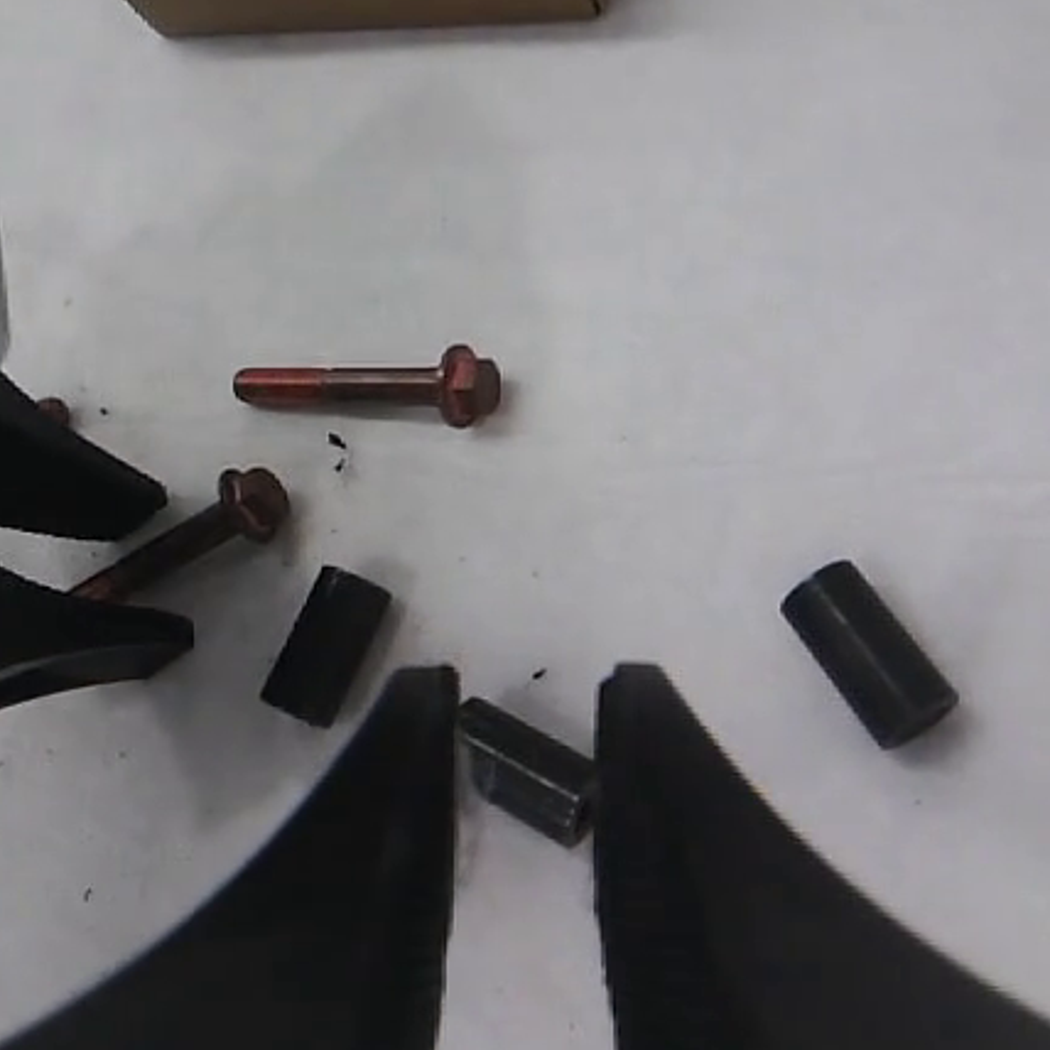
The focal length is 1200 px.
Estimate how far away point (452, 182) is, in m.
0.320
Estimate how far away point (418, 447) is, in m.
0.294
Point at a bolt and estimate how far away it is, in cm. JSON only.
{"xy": [462, 386], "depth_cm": 28.0}
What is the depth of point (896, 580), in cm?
24.7
